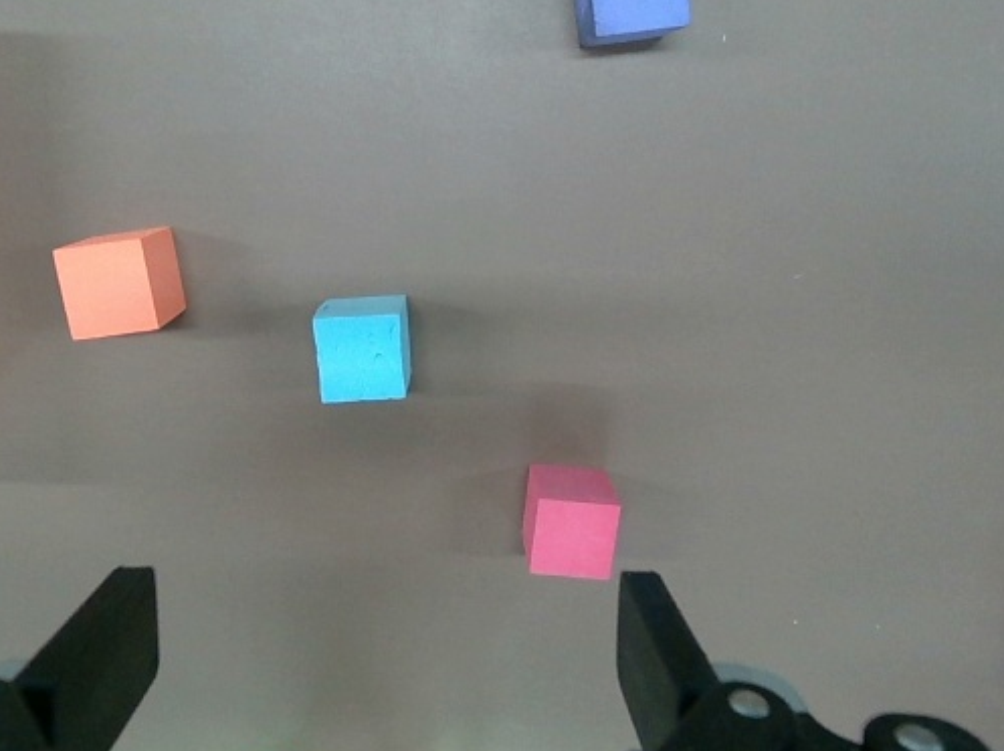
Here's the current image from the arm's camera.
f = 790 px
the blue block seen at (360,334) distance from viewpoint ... 51.8cm
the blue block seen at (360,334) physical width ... 6.2cm
